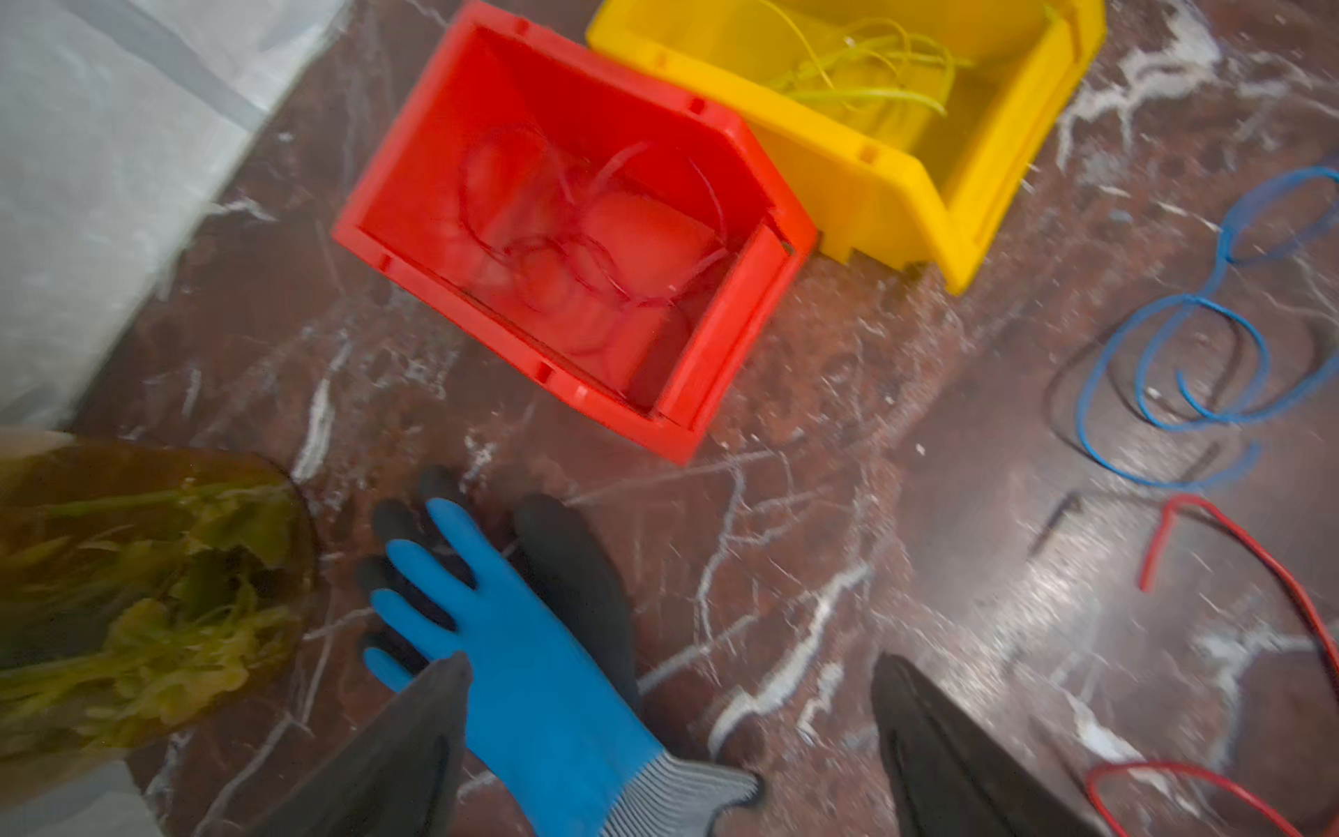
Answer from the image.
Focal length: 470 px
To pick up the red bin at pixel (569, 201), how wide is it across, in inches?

about 4.7 in

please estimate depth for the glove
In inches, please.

about 8.3 in

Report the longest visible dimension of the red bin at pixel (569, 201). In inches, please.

about 7.3 in

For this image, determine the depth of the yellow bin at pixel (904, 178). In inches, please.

about 6.4 in

